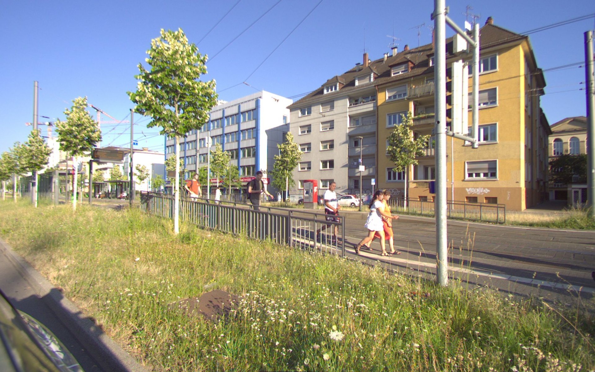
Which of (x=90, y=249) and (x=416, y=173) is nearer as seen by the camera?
(x=90, y=249)

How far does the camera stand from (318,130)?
45782mm

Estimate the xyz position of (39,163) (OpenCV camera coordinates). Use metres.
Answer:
(-17.53, -1.42, 21.42)

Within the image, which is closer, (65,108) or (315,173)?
(65,108)

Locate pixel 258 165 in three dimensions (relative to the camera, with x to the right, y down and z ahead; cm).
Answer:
(-603, -331, 5476)

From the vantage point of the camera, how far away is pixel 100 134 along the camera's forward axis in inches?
599

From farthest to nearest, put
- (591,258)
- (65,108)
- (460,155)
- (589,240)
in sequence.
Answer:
1. (460,155)
2. (65,108)
3. (589,240)
4. (591,258)

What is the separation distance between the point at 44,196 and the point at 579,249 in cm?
3217

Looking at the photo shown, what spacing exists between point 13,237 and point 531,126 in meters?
42.7

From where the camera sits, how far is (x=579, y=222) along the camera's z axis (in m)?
13.2

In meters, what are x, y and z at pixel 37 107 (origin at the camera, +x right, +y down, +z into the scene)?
(-20.10, -5.89, 24.32)

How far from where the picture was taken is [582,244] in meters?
8.49

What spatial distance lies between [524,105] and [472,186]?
889 cm

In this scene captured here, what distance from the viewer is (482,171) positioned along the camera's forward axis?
29423 millimetres

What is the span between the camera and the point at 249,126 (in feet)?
185

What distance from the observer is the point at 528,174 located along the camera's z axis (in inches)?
1228

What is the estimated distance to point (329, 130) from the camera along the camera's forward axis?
4437 cm

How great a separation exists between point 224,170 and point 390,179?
66.2 feet

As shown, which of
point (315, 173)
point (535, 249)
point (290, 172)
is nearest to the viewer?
point (535, 249)

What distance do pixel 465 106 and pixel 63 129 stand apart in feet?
53.3

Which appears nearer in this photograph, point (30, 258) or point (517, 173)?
point (30, 258)

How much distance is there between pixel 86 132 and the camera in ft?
47.8

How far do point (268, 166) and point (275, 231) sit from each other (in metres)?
49.6
